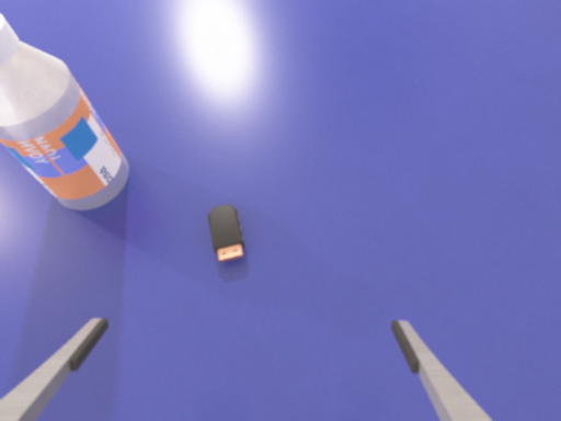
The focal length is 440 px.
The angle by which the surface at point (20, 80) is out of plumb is 31 degrees.
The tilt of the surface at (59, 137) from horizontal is 90 degrees.
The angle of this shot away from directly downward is 31 degrees.
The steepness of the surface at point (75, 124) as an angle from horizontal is 90 degrees.
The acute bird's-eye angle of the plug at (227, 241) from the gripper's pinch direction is 77 degrees.
